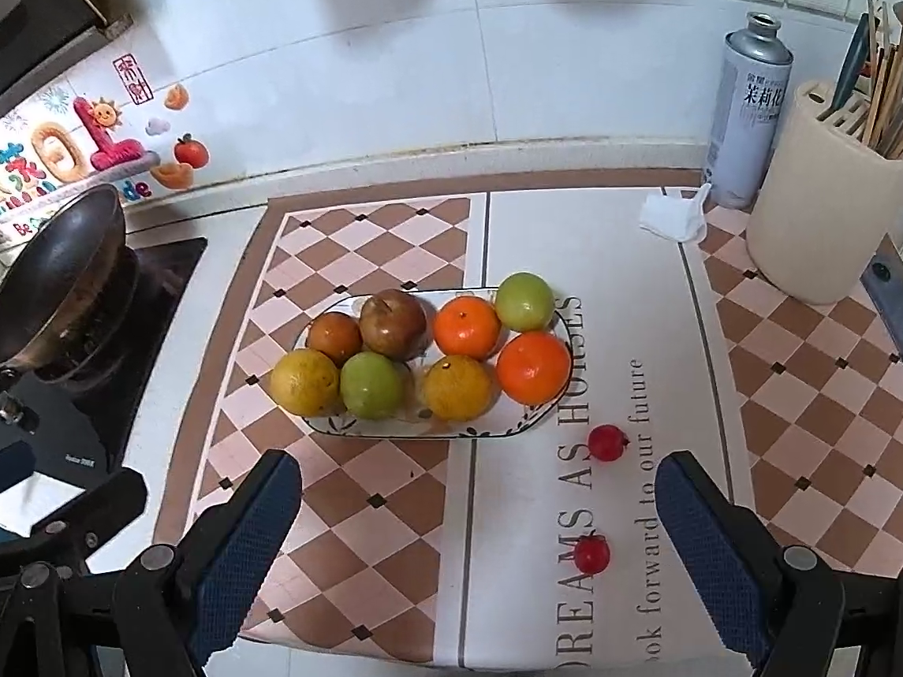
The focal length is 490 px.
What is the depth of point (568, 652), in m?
0.311
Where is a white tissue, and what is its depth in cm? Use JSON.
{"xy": [678, 219], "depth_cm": 53.0}
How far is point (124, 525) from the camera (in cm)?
12.2
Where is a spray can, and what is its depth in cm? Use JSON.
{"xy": [757, 59], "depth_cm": 38.3}
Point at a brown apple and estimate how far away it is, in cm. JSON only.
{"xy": [393, 318], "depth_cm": 43.9}
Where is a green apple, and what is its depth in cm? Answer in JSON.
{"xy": [525, 301], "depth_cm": 41.9}
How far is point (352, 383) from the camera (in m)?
0.412
